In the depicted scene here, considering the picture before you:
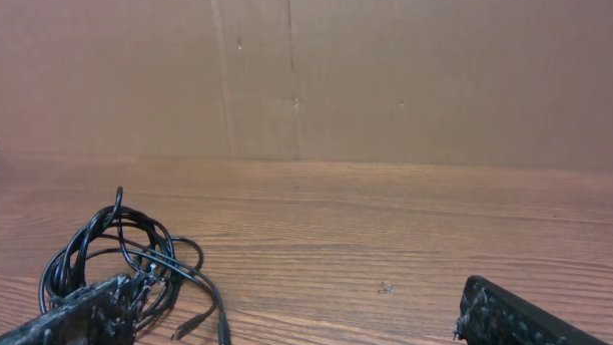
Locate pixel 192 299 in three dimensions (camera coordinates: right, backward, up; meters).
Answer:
(-0.120, -0.340, -0.133)

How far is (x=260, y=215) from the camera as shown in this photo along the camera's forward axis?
1.582 ft

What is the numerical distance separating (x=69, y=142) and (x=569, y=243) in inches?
38.32

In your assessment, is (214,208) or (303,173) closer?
(214,208)

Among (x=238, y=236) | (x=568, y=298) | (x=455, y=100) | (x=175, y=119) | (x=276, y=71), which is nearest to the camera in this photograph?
(x=568, y=298)

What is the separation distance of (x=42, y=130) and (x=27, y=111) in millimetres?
51

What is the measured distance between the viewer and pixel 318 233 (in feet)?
1.42

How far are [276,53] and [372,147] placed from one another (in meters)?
0.24

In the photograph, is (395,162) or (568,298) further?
(395,162)

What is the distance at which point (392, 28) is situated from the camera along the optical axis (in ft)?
1.71

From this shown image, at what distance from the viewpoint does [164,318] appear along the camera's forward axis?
0.32 metres

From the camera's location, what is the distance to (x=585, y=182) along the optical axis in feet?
1.66

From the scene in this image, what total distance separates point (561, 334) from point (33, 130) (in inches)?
40.15

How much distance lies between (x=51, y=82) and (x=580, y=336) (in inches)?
36.40

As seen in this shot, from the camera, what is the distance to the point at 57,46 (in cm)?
66.8

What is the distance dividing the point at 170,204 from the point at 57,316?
49.6cm

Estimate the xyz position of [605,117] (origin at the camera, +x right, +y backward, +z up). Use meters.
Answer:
(0.469, -0.507, 0.086)

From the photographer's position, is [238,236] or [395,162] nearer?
[238,236]

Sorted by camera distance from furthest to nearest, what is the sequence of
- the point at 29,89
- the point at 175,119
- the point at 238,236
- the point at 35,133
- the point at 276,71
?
the point at 35,133
the point at 29,89
the point at 175,119
the point at 276,71
the point at 238,236

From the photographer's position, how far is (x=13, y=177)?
67.6cm

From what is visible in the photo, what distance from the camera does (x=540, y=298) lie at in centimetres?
31.2

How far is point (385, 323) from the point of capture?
299 mm

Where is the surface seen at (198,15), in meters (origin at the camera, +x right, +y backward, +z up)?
(-0.194, -0.581, 0.283)
